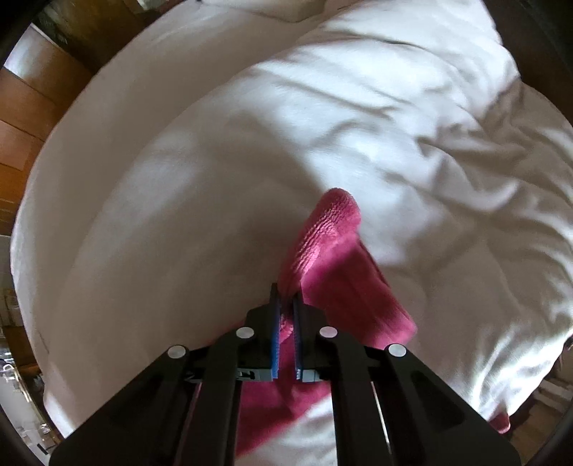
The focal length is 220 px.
How far apart, point to point, are the surface at (449,296) and the surface at (181,167) in inches? Answer in JSON.
=> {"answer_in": 11.8}
camera distance: the surface at (449,296) less than the surface at (122,145)? Answer in JSON.
=> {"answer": true}
Quick one: depth of the surface at (410,130) in inches? Answer in JSON.
=> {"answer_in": 7.9}
Is it more than 10 inches from the camera to the surface at (306,251)? Answer in JSON.
=> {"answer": false}
camera to the surface at (181,167) distance pls
(in inches) Answer in JSON.
=> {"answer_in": 7.8}
Estimate the true distance between the surface at (410,130) and the surface at (306,251). (in inches) Answer in JSON.
=> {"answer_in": 7.6}
Need depth of the surface at (390,113) from the camera. (in inches) Answer in JSON.
=> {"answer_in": 7.9}
Depth to the surface at (370,271), please. (in inches) Answer in JSON.
=> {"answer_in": 6.0}
